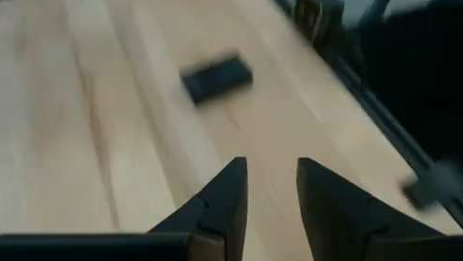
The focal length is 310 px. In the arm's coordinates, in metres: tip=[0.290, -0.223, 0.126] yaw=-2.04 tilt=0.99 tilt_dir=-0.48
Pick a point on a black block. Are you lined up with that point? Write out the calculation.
Black block: at (216, 78)
Going straight down, the gripper lands at: (254, 252)
Gap right in the picture ≈ -0.033 m
Gap up in the picture ≈ 0.147 m
Picture right, in the arm's axes = (cos(yaw), sin(yaw)) = (cos(-2.04), sin(-2.04)) = (-0.452, -0.892)
Picture up, in the arm's axes = (-sin(yaw), cos(yaw)) = (0.892, -0.452)
Move = gap right · picture right + gap up · picture up = -0.033 · (-0.452, -0.892) + 0.147 · (0.892, -0.452) = (0.146, -0.037) m
Target = tip + move = (0.290, -0.223) + (0.146, -0.037) = (0.436, -0.260) m
Distance to move = √(0.146² + (-0.037)²) = 0.151 m
Lined up (within 0.02 m)? 0.151 ≥ 0.02, so no
